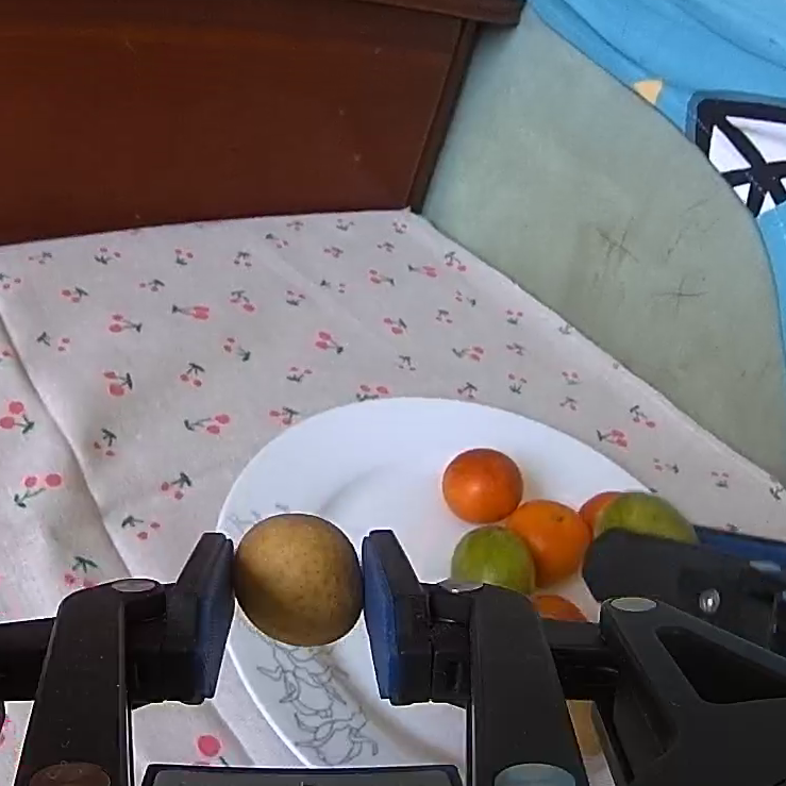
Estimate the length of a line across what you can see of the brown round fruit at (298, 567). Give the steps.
True size ~ 2.5 cm
Opposite edges: (298, 513), (298, 647)
Size in pixels = 647 - 513 = 134 px
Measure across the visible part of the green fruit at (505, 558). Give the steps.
True size ~ 2.8 cm
Opposite edges: (454, 549), (534, 563)
Size in pixels = sqrt((534 - 454)**2 + (563 - 549)**2) = 81 px
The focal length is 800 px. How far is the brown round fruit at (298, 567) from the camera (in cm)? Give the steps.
Distance from the camera = focal length * true size / size in pixels = 800 * 2.5 / 134 = 14.9 cm
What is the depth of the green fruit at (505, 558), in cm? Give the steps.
Distance from the camera = focal length * true size / size in pixels = 800 * 2.8 / 81 = 27.7 cm
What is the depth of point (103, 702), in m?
0.074
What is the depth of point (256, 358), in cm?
36.0
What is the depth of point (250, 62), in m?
0.408
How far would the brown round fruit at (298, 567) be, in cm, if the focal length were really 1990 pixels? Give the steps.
Distance from the camera = focal length * true size / size in pixels = 1990 * 2.5 / 134 = 37.1 cm
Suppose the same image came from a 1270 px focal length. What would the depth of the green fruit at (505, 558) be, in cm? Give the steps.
Distance from the camera = focal length * true size / size in pixels = 1270 * 2.8 / 81 = 43.9 cm
